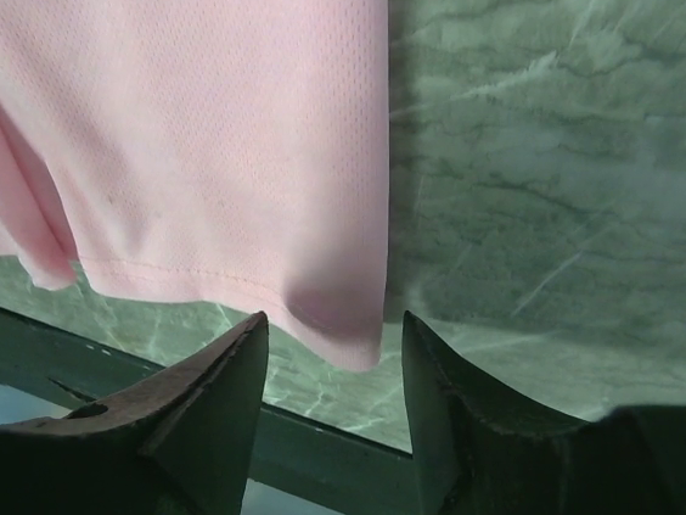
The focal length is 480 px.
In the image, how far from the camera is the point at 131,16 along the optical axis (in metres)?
0.114

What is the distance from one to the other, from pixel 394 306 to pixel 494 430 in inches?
3.87

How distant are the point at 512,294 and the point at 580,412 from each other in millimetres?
60

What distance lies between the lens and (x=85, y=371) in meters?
0.302

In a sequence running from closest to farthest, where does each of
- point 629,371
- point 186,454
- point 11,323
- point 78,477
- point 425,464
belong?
point 78,477, point 186,454, point 425,464, point 629,371, point 11,323

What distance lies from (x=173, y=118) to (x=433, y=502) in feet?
0.372

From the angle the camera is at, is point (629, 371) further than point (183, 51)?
Yes

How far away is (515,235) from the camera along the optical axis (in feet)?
0.398

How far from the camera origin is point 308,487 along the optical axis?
0.307 metres

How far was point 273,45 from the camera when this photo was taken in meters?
0.106

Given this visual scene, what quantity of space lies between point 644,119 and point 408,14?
51 millimetres

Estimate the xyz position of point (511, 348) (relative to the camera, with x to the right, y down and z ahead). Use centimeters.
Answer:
(5.4, 2.9, 15.2)

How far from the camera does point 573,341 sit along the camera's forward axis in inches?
5.52

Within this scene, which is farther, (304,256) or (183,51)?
(304,256)

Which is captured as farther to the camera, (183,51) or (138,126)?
(138,126)

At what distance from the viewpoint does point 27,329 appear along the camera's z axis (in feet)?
0.948

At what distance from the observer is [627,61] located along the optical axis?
8.6 cm

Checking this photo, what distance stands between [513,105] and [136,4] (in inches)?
3.47

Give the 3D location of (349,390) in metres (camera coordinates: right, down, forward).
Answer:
(0.003, 0.058, 0.207)

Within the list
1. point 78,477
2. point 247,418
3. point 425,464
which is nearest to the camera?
point 78,477

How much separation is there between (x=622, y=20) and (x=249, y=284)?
0.418 feet

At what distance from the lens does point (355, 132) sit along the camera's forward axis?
0.112m

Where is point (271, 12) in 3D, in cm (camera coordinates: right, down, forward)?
(-1.5, -5.1, 10.1)
